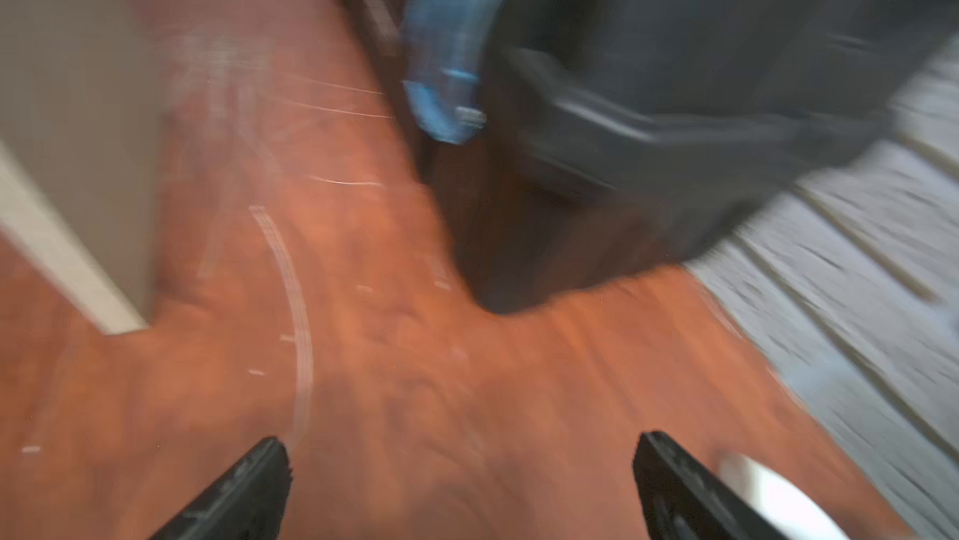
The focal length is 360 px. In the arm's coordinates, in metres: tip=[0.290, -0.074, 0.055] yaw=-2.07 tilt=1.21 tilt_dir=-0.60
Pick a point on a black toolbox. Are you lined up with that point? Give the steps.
Black toolbox: pixel (693, 72)
Going straight down, the gripper lands at: (441, 494)
Gap right in the image ~ 0.047 m
Gap up in the image ~ 0.080 m
Image right, in the arm's axes = (cos(yaw), sin(yaw)) = (cos(-2.07), sin(-2.07)) = (-0.479, -0.878)
Image up, in the arm's axes = (-sin(yaw), cos(yaw)) = (0.878, -0.479)
Move = gap right * image right + gap up * image up = 0.047 * (-0.479, -0.878) + 0.080 * (0.878, -0.479) = (0.048, -0.080) m
Target = tip + move = (0.290, -0.074) + (0.048, -0.080) = (0.338, -0.154) m
Length of the move = sqrt(0.048**2 + (-0.080)**2) = 0.093 m
Lined up (within 0.02 m)? 0.093 >= 0.02, so no
